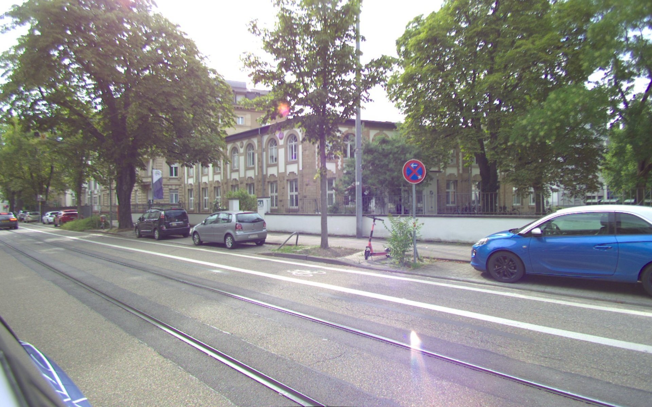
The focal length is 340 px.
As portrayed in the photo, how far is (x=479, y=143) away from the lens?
1888 centimetres

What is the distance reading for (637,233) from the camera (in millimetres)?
5557

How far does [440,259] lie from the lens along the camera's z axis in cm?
931

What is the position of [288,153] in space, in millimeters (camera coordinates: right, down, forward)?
(-2618, -3833, 27245)

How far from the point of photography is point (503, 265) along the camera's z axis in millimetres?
6664

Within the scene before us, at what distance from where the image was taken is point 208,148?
64.6ft

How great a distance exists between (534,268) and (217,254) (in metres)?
9.25

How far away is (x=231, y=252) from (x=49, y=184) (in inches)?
1784

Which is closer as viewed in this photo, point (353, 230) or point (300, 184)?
point (353, 230)

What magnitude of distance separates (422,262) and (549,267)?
324 cm

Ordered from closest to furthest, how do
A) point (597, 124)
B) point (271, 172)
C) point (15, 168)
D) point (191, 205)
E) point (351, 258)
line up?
point (351, 258) → point (597, 124) → point (271, 172) → point (191, 205) → point (15, 168)

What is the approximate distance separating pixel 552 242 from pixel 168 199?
4799 centimetres

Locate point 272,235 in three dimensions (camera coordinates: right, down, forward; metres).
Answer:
(-2.55, 1.67, 17.63)

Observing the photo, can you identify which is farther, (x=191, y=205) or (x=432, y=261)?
(x=191, y=205)

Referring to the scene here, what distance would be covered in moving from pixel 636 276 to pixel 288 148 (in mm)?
23763

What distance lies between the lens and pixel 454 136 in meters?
23.1

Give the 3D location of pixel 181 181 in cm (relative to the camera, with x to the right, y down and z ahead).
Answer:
(-1598, -230, 3876)

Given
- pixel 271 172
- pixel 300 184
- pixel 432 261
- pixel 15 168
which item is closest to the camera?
pixel 432 261

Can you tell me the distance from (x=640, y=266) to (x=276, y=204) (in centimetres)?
2673

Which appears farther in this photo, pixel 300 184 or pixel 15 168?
pixel 15 168

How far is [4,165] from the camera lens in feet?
138

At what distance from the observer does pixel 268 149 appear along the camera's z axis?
2883 cm

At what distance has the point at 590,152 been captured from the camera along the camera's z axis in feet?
51.9
